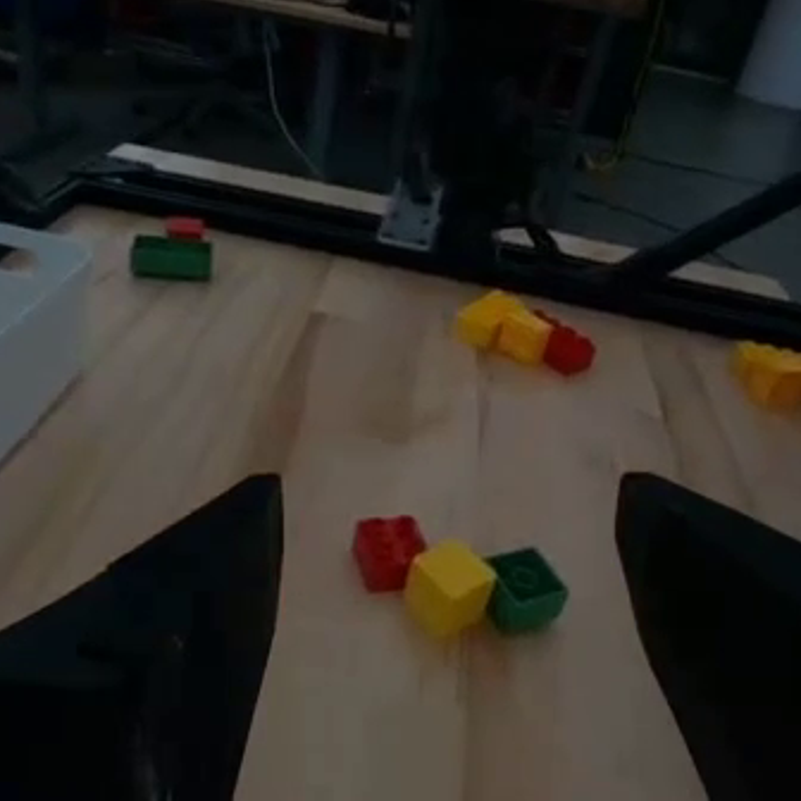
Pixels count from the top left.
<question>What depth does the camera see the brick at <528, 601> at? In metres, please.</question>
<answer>0.37 metres.</answer>
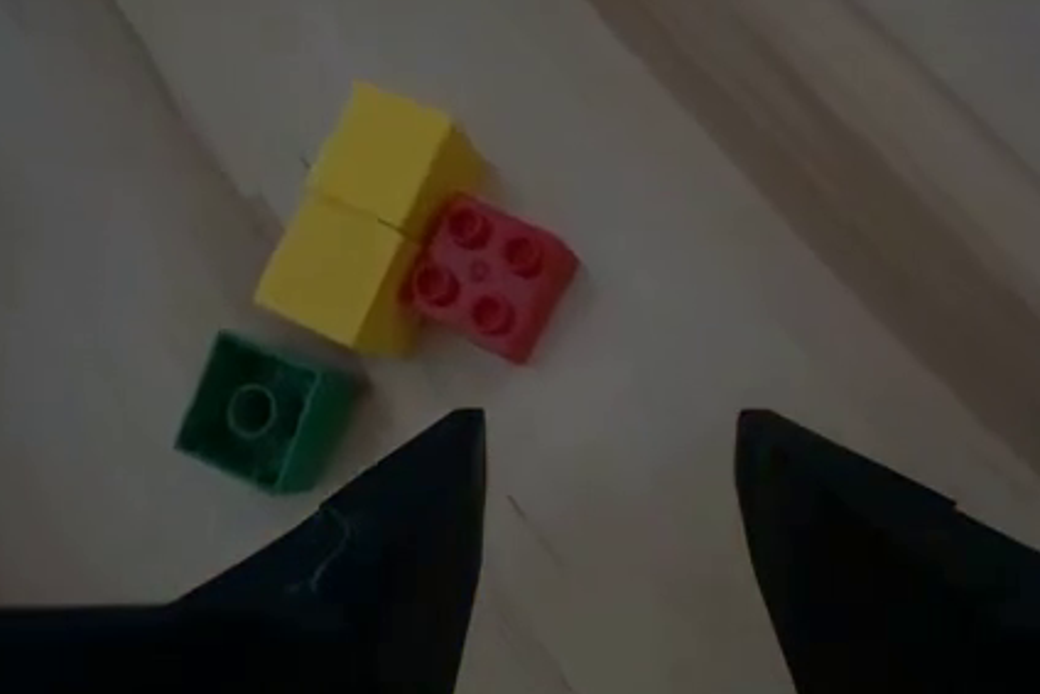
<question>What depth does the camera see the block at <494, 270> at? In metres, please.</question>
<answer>0.19 metres.</answer>
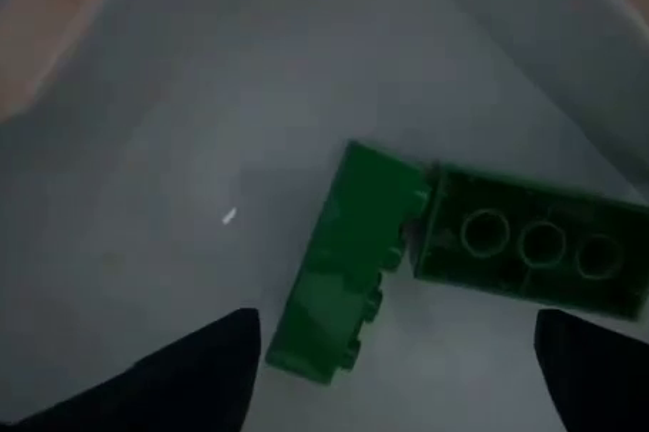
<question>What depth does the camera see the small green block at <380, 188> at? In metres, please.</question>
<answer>0.11 metres.</answer>
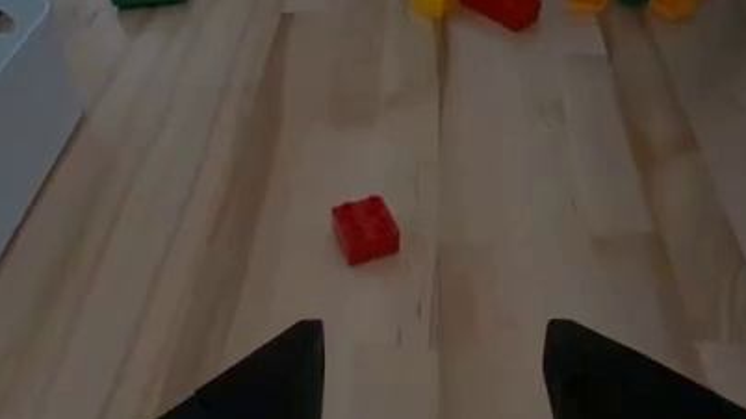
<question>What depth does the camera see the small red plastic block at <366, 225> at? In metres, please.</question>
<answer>0.35 metres.</answer>
